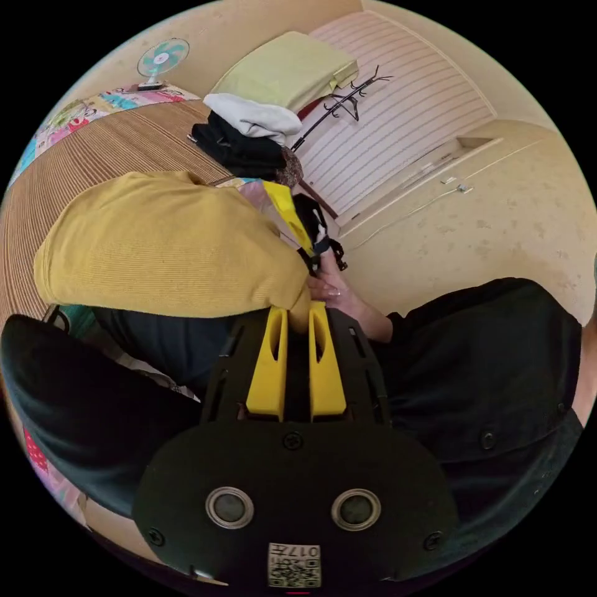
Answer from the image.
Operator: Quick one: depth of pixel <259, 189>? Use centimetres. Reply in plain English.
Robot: The depth of pixel <259, 189> is 62.5 cm.
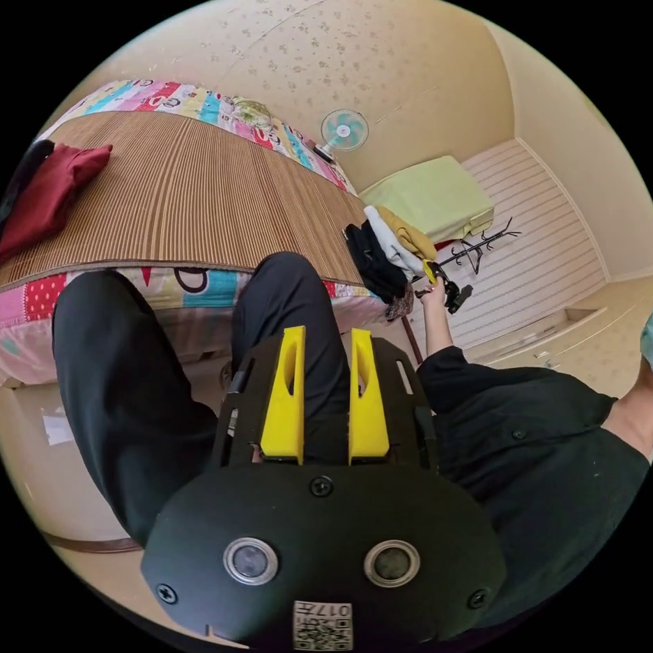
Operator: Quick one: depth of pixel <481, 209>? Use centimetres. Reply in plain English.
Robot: The depth of pixel <481, 209> is 150.9 cm.
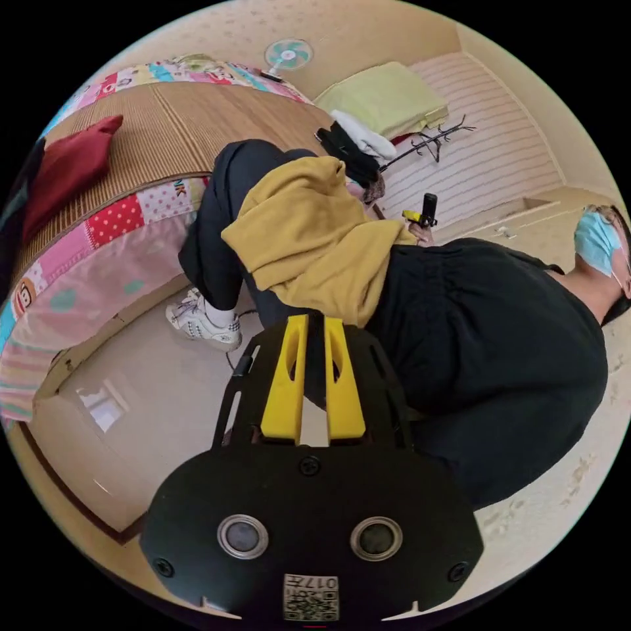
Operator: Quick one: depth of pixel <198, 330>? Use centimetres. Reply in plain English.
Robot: The depth of pixel <198, 330> is 54.8 cm.
